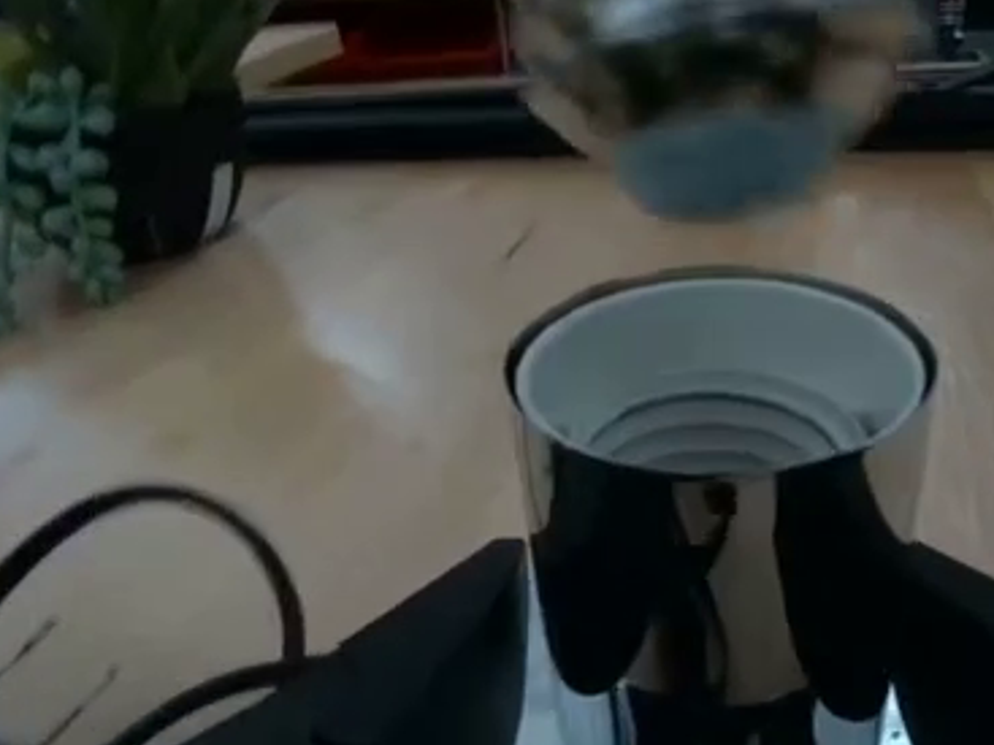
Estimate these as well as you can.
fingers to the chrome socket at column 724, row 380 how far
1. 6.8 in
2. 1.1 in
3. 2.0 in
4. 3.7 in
2.
